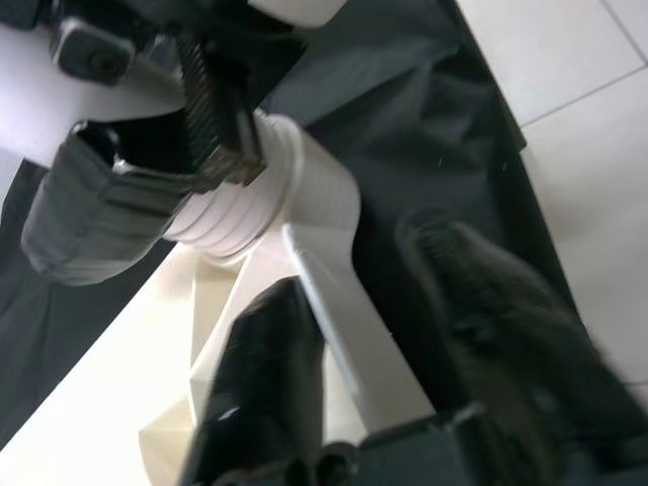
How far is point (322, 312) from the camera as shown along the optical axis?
0.093m

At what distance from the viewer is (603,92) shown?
79.6cm

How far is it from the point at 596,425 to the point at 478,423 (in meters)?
0.020

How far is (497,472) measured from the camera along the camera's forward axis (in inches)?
2.22

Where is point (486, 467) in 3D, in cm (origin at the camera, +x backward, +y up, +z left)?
(-5.5, -3.0, -2.1)

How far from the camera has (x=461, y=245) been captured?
0.249 feet

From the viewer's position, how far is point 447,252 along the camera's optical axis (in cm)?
7.5

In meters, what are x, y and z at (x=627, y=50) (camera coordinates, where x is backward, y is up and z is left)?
(-0.778, 0.361, -0.563)

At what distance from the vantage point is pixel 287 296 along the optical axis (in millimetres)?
89

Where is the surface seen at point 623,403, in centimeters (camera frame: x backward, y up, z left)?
(-6.2, -2.4, -4.4)

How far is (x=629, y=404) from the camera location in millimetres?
62

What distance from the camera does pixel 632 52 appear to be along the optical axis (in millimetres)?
775

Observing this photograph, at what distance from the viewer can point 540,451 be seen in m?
0.061
